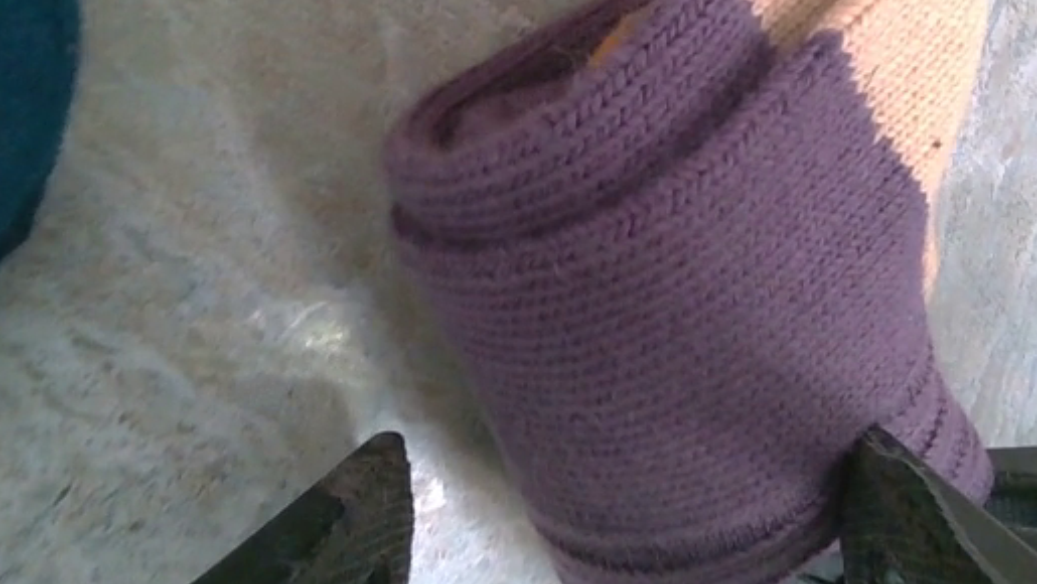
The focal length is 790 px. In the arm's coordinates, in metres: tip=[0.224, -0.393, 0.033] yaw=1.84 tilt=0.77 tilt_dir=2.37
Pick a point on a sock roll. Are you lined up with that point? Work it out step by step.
Sock roll: at (679, 321)
Spot straight below the gripper: (626, 472)
Gap right in the picture ≈ -0.005 m (as if seen from straight overhead; perspective puts the point's pixel right of the landing spot)
Gap up in the picture ≈ 0.022 m
Picture right, in the arm's axes = (cos(yaw), sin(yaw)) = (cos(1.84), sin(1.84)) = (-0.266, 0.964)
Picture up, in the arm's axes = (-sin(yaw), cos(yaw)) = (-0.964, -0.266)
Move = gap right × picture right + gap up × picture up = -0.005 × (-0.266, 0.964) + 0.022 × (-0.964, -0.266) = (-0.020, -0.011) m
New position = tip + move = (0.224, -0.393) + (-0.020, -0.011) = (0.204, -0.404) m
Distance to move = √((-0.020)² + (-0.011)²) = 0.023 m
Lined up (within 0.02 m)? 0.023 ≥ 0.02, so no
